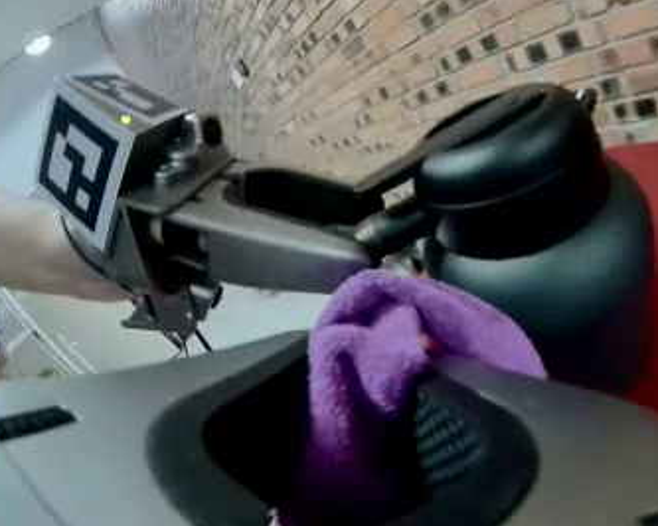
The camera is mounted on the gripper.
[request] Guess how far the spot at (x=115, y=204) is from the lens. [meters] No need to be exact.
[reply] 0.12 meters.
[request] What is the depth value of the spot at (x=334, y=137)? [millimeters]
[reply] 1252 millimeters.
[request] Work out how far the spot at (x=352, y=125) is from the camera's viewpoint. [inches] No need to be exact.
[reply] 43 inches.
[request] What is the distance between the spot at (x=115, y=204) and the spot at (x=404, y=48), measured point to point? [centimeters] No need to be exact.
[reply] 84 centimeters.
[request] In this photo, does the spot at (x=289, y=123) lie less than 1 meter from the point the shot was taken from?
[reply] No.
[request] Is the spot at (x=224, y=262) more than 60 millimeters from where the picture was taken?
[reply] Yes.
